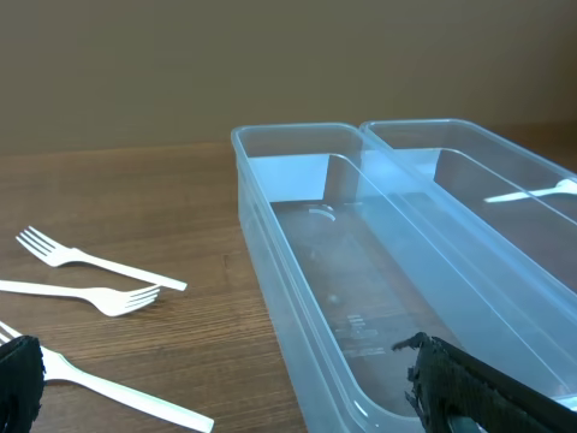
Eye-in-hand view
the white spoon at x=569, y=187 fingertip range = 36 cm
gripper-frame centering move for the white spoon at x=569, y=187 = right: 28 cm, then down: 4 cm
